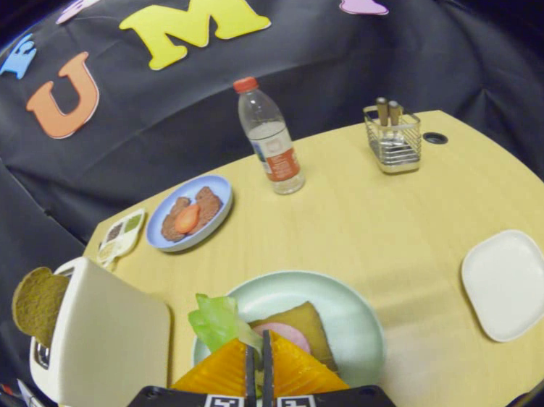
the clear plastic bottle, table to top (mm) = 215
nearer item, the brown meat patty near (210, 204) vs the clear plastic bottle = clear plastic bottle
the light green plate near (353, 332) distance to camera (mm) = 201
